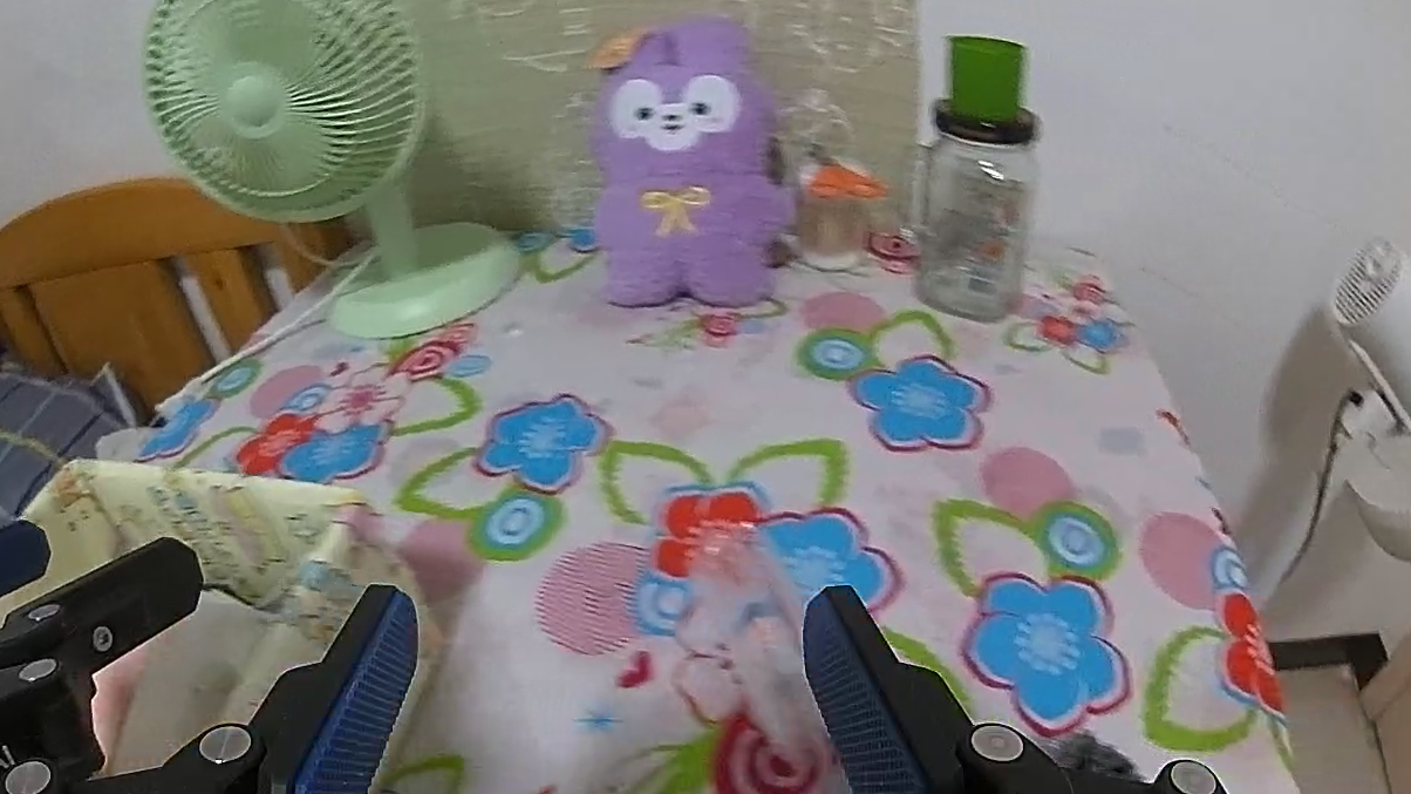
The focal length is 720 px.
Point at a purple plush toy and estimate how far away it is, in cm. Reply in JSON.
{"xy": [688, 216], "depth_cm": 47.4}
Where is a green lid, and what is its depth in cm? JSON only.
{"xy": [981, 68], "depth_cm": 35.7}
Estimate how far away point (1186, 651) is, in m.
0.23
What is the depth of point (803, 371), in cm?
43.1
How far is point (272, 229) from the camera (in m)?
0.69
